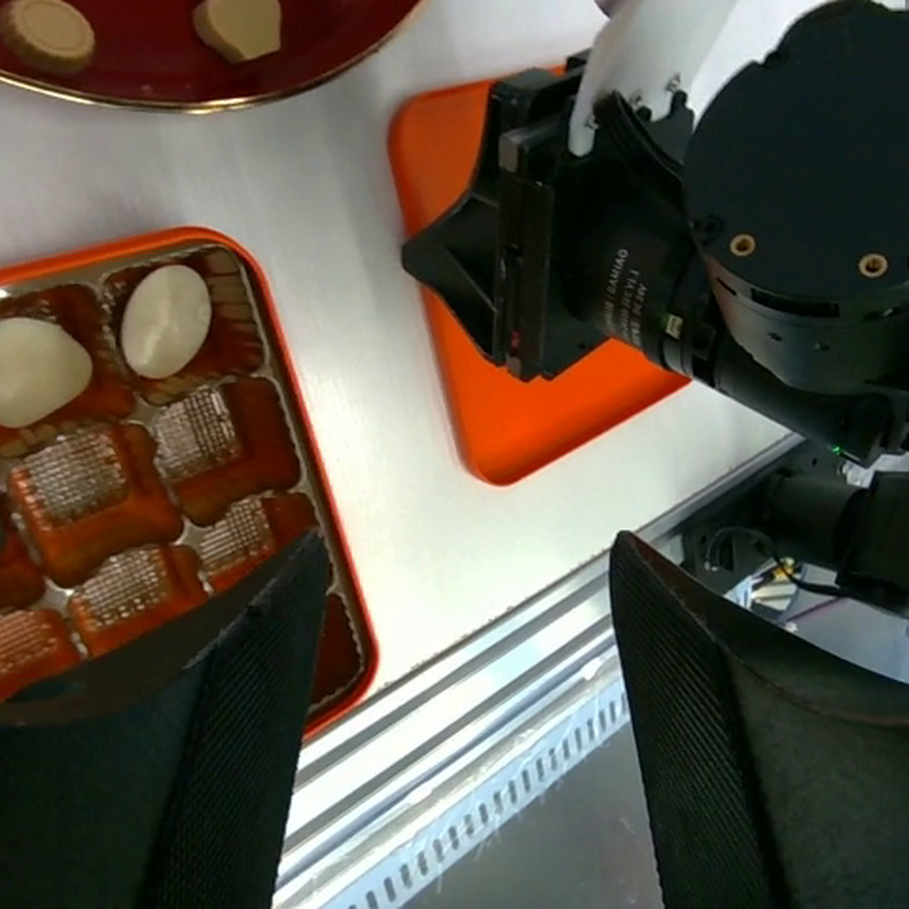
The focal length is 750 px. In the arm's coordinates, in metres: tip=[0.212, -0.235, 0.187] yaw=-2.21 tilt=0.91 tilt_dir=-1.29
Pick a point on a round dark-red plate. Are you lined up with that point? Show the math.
Round dark-red plate: at (150, 61)
Where the gripper would land, going straight down: (194, 437)
Error right in the image ≈ -0.007 m
Error up in the image ≈ 0.130 m
Image right, in the arm's axes = (cos(yaw), sin(yaw)) = (cos(-2.21), sin(-2.21)) = (-0.597, -0.803)
Image up, in the arm's axes = (-sin(yaw), cos(yaw)) = (0.803, -0.597)
Move = error right × image right + error up × image up = -0.007 × (-0.597, -0.803) + 0.130 × (0.803, -0.597) = (0.109, -0.072) m
Goal = tip + move = (0.212, -0.235) + (0.109, -0.072) = (0.321, -0.307) m
Length of the move = √(0.109² + (-0.072)²) = 0.131 m
Lined up (within 0.02 m)? 0.131 ≥ 0.02, so no
